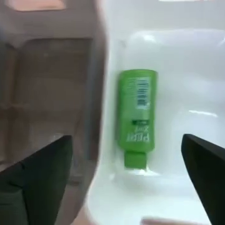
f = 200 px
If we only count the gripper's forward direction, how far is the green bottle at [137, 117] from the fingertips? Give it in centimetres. approximately 9.1 centimetres
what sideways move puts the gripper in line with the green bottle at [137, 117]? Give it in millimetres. 13 millimetres to the right
